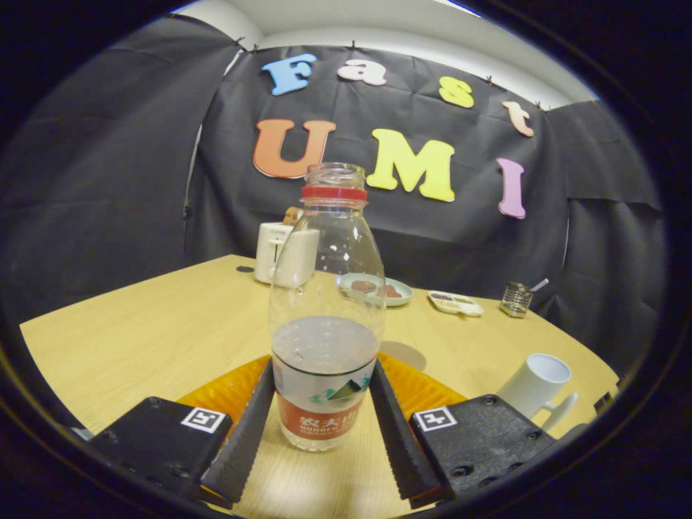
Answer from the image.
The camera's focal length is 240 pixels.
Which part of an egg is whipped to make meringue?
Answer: The egg white
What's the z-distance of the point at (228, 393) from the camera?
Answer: 0.087 metres
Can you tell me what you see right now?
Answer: My gripper is holding a clear plastic bottle over a wooden table with a mug, a toaster and some dishes, in front of a black backdrop with colourful letters spelling "Fast UMI".
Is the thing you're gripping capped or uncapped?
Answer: Uncapped
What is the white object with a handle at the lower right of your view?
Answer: A white mug
